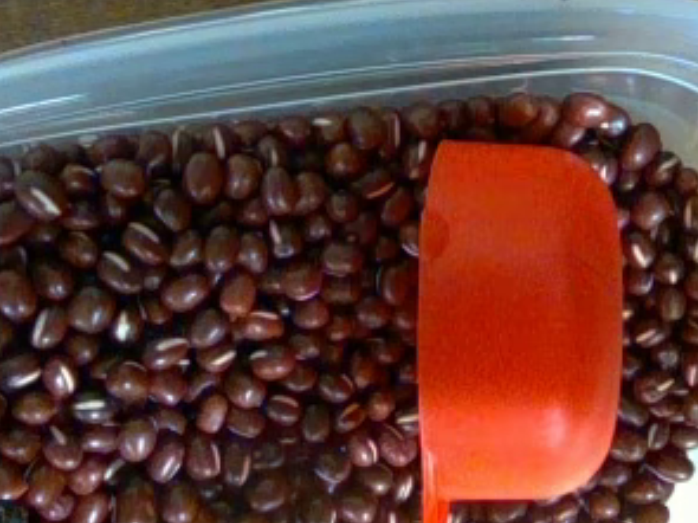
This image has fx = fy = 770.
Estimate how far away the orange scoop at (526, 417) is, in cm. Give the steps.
Physical size ≈ 2.8 cm
Opposite edges: (419, 417), (614, 417)
Size in pixels = 614 − 419 = 195 px
Depth = focal length × physical size / size in pixels = 770 × 2.8 / 195 = 11.1 cm
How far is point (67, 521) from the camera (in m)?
0.12
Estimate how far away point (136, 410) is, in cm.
12.1
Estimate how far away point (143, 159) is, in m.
0.12
